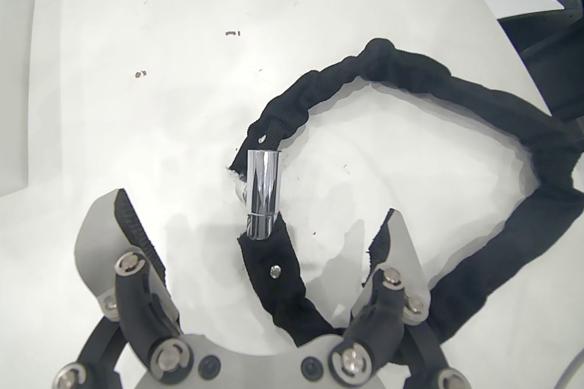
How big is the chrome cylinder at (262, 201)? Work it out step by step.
True size: about 4.8 cm
Opposite edges: (261, 239), (264, 150)
Size in pixels = sqrt((264 - 261)^2 + (239 - 150)^2) = 89 px
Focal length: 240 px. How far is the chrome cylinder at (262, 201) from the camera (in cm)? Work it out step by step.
Distance = focal length * true size / size in pixels = 240 * 4.8 / 89 = 12.9 cm
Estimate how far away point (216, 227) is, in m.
0.163
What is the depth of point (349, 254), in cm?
15.1
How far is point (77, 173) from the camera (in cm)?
18.0
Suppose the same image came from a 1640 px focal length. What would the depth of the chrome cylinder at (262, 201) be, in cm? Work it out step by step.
Distance = focal length * true size / size in pixels = 1640 * 4.8 / 89 = 88.4 cm
